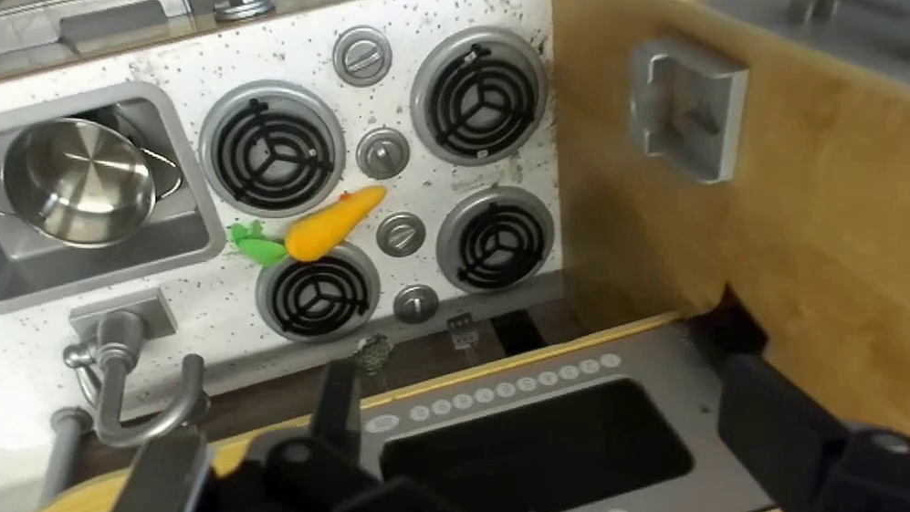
Keeping the shiny silver pot at [73, 174] where it is, which way must the burner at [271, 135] be moved to reach it, right or left?
Left
Which side of the shiny silver pot at [73, 174] is the orange-yellow carrot plush toy on in the image, left or right?
Right
Looking at this image, is the burner too wide for a gripper whose fingers open to 30 centimeters? Write 1 for yes and 0 for no.
0
For moving the burner to the orange-yellow carrot plush toy, state the direction in the image: up or down.
Down
